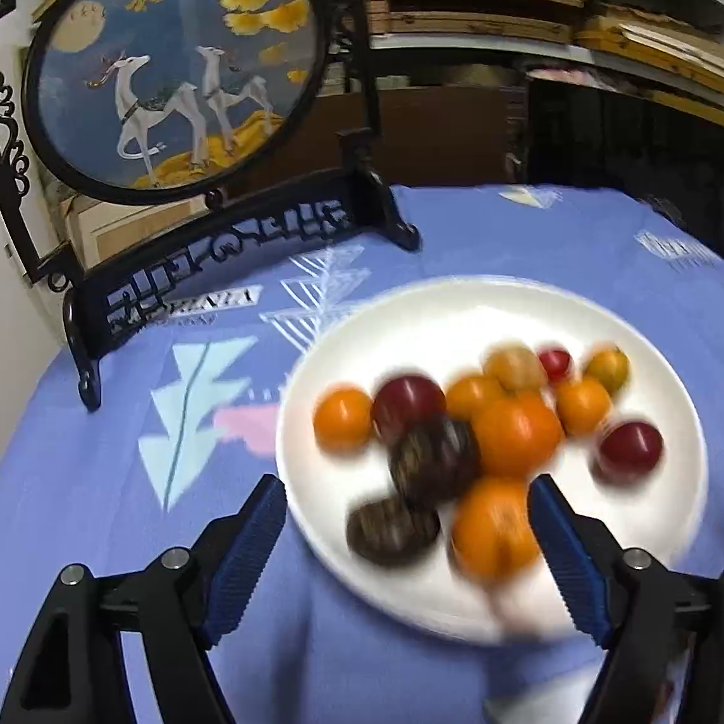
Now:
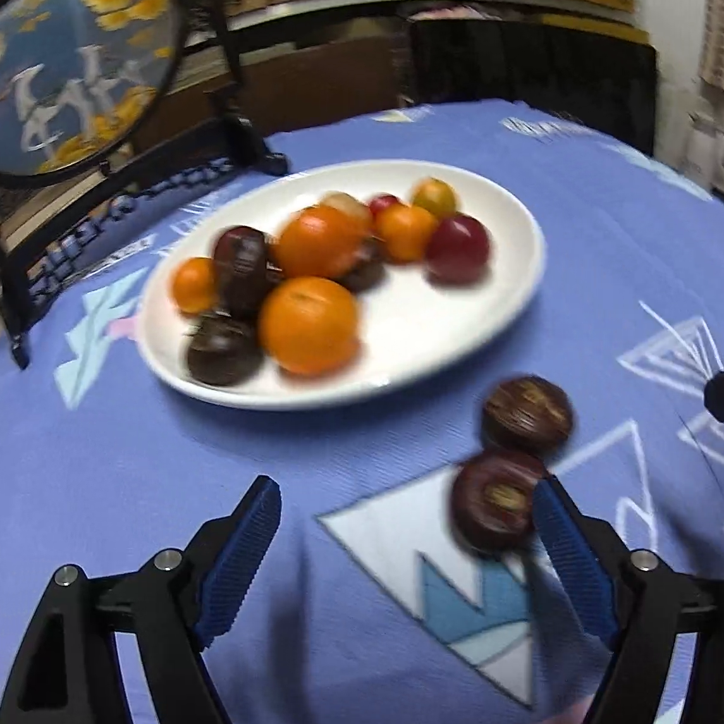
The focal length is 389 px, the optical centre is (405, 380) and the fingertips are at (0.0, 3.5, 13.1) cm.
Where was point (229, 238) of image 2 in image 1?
[405, 389]
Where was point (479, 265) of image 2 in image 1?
[648, 472]
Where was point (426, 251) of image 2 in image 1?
[601, 441]
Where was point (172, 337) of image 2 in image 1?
[315, 479]
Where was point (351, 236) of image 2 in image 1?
[550, 435]
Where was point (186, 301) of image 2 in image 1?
[333, 438]
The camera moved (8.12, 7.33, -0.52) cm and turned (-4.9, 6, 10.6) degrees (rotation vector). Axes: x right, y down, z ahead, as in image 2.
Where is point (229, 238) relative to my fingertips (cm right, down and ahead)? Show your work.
In image 1: (405, 389)
Lens distortion: too large to triangulate
Depth ≈ 19.9 cm
Right of the camera ≈ -10.2 cm
Down from the camera ≈ -8.3 cm
Offset = (right, down, depth) − fingertips = (-10.2, -8.3, 19.9) − (0.0, 3.5, 13.1) = (-10.2, -11.8, 6.8) cm
If I closed now, would that point be between the fingertips? no
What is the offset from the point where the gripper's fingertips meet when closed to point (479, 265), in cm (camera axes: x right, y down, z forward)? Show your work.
In image 1: (648, 472)
Lens distortion: too large to triangulate
Depth ≈ 20.5 cm
Right of the camera ≈ 4.1 cm
Down from the camera ≈ -6.4 cm
Offset = (right, down, depth) − fingertips = (4.1, -6.4, 20.5) − (0.0, 3.5, 13.1) = (4.1, -9.9, 7.4) cm
If I closed now, would that point be between the fingertips? no
